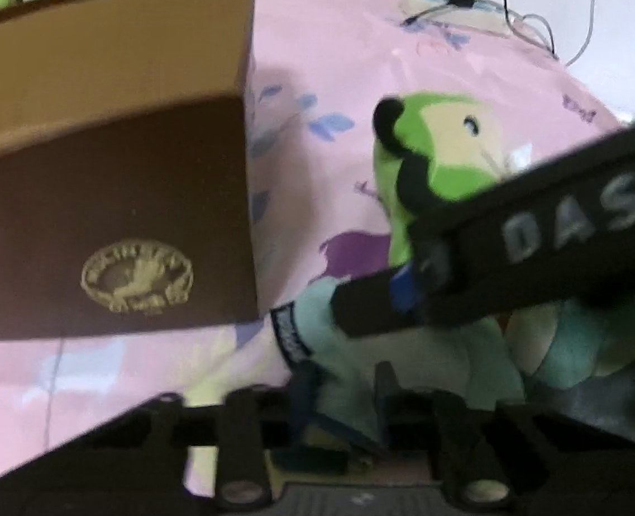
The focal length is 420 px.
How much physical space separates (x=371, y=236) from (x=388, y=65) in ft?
0.562

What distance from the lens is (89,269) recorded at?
0.133m

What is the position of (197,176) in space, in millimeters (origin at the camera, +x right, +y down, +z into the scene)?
(-35, -24, 117)

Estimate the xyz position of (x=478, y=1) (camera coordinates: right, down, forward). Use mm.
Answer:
(207, -352, 455)

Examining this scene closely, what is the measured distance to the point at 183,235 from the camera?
0.133 m

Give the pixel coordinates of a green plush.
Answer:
(437, 160)

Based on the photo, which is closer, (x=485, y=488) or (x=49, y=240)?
(x=485, y=488)

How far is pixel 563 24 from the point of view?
57.1 centimetres

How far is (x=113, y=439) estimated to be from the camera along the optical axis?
74mm

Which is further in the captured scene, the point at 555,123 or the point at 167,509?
the point at 555,123

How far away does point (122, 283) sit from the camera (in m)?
0.143

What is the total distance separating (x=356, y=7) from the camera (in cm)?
43.3

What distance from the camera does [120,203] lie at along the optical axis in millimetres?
114

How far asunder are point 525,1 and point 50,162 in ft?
2.427

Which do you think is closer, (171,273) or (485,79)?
(171,273)

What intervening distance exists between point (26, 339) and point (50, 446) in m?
0.055

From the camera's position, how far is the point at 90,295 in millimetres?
144

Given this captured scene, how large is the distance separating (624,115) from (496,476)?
785 mm

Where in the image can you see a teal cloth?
(407, 363)
